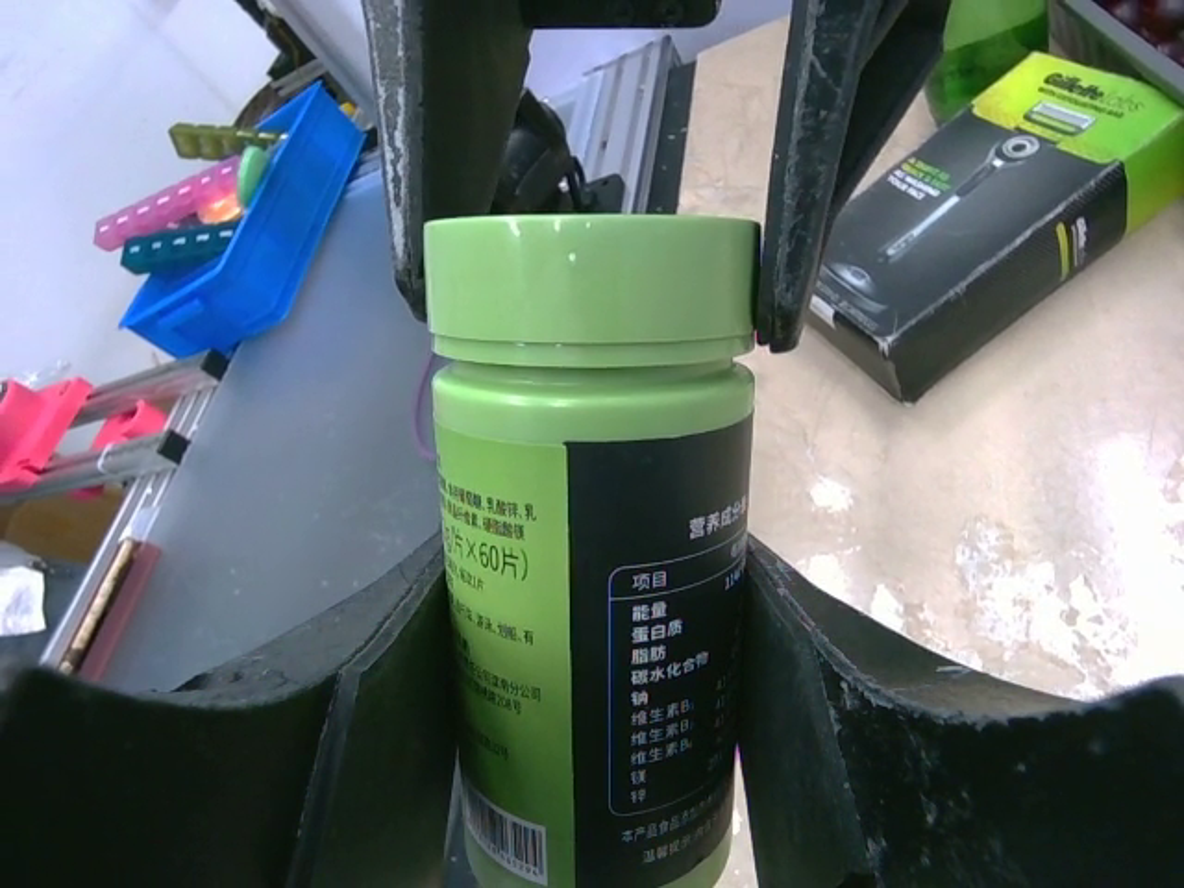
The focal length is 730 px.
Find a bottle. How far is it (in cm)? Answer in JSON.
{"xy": [594, 398], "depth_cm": 9.0}
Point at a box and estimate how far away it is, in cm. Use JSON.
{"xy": [1062, 158], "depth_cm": 35.2}
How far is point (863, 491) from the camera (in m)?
0.373
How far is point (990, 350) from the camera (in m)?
0.377
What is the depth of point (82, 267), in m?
1.633
